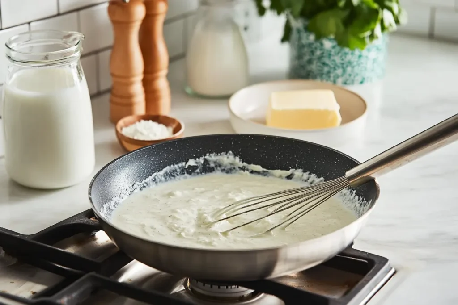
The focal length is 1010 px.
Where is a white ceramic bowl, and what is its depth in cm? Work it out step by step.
Location: (330, 137)
Endpoints: (229, 106), (365, 120)
Size in pixels = √((365 - 229)² + (120 - 106)²) = 137 px
True size ≈ 16.9 cm
Distance from the camera = focal length × true size / size in pixels = 1010 × 16.9 / 137 = 124.6 cm
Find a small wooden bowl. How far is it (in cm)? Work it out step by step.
Location: (142, 144)
Endpoints: (116, 134), (184, 124)
Size in pixels = √((184 - 116)² + (134 - 124)²) = 69 px
True size ≈ 7.9 cm
Distance from the camera = focal length × true size / size in pixels = 1010 × 7.9 / 69 = 115.6 cm
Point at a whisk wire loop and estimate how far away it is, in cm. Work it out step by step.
Location: (286, 203)
Endpoints: (213, 222), (349, 185)
Size in pixels = √((349 - 213)² + (222 - 185)²) = 141 px
True size ≈ 13.5 cm
Distance from the camera = focal length × true size / size in pixels = 1010 × 13.5 / 141 = 96.7 cm
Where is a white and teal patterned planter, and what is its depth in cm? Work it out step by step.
Location: (334, 58)
Endpoints: (290, 51), (384, 68)
Size in pixels = √((384 - 290)² + (68 - 51)²) = 96 px
True size ≈ 12.7 cm
Distance from the camera = focal length × true size / size in pixels = 1010 × 12.7 / 96 = 133.6 cm
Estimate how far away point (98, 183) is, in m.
0.971
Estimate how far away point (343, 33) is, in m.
1.270
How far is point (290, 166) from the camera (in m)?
1.068
